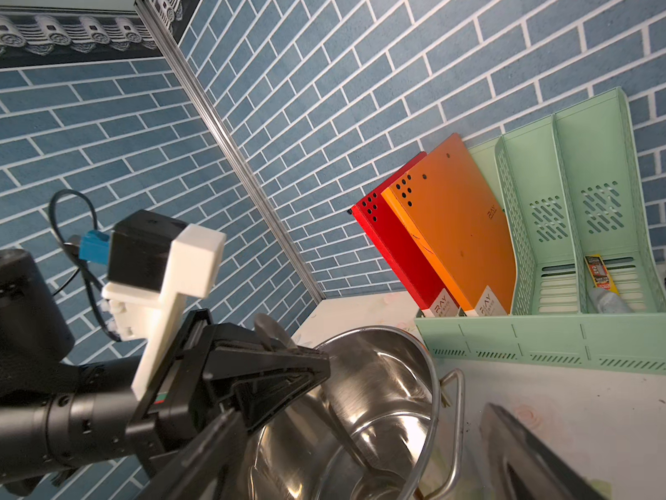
Work out which of the spot at pixel (599, 275) and the spot at pixel (40, 191) is closer to the camera.
Answer:
The spot at pixel (599, 275).
The spot at pixel (338, 279) is how far from the camera?
Answer:
Roughly 99.5 cm.
The spot at pixel (477, 418) and the spot at pixel (525, 136): which one is nearer to the camera?
Answer:
The spot at pixel (477, 418).
Please report the distance between the lens and the spot at pixel (624, 124).
Answer:
Roughly 37.8 cm.
